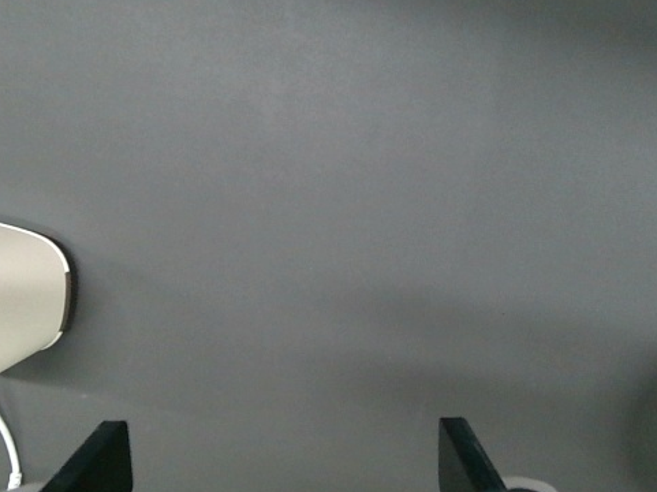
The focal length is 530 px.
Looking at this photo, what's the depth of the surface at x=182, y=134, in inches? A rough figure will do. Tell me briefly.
Looks like 22 in.
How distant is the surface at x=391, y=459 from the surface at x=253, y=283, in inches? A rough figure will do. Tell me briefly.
approx 10 in
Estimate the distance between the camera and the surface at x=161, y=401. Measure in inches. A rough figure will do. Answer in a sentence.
I'd say 24 in.
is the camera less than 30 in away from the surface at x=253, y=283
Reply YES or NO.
YES.
